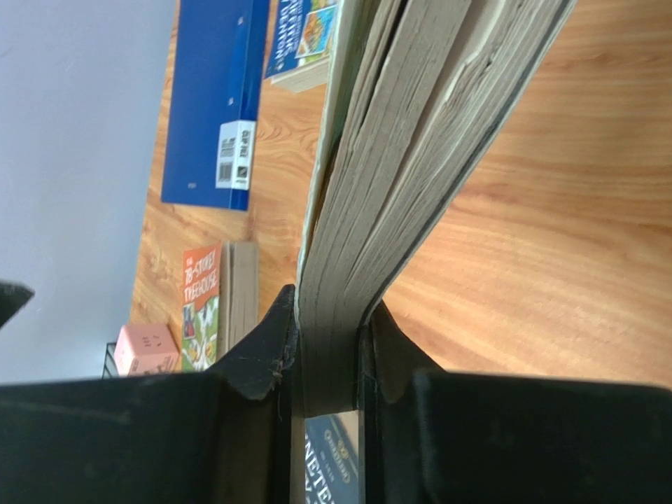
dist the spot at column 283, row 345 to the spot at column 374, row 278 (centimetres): 2.5
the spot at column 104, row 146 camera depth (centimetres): 71.0
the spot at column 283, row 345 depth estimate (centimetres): 9.6
